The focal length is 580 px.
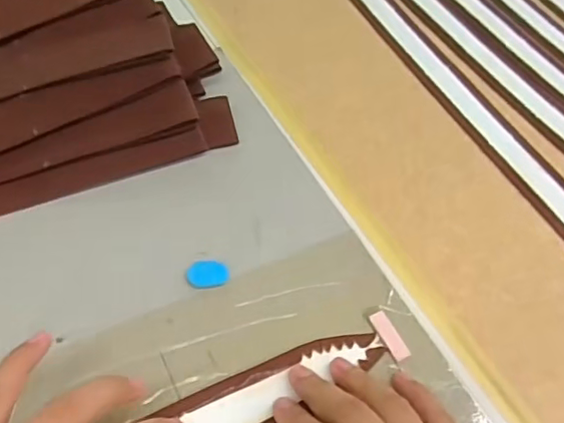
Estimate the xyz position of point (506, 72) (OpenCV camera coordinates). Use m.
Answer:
(0.181, -0.112, 0.470)

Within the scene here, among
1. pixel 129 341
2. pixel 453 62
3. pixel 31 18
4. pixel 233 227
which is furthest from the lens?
pixel 453 62

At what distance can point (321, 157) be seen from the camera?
399mm

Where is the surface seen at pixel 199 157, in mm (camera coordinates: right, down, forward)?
(-54, -35, 382)

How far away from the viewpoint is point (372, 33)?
1.575ft

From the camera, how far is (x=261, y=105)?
422mm

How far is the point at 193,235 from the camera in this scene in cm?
35.1

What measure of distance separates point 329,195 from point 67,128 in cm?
17.5

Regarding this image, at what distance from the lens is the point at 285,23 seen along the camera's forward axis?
482 millimetres

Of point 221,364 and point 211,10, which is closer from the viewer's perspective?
point 221,364

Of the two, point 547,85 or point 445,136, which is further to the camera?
point 547,85

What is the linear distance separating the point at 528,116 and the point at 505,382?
21.3 centimetres

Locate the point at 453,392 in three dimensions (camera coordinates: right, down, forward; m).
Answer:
(0.092, 0.097, 0.312)

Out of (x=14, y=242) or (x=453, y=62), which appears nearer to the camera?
(x=14, y=242)

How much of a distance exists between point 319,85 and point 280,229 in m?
0.14

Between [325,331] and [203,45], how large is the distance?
8.84 inches

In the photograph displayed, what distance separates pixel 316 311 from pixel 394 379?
5.6 centimetres

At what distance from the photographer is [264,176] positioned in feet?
1.25

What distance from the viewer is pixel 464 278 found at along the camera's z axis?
0.35 meters

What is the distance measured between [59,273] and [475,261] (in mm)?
248

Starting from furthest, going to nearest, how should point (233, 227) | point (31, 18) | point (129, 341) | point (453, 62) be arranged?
point (453, 62) > point (31, 18) > point (233, 227) > point (129, 341)

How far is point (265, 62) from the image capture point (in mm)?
455

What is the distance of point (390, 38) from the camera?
47.9cm
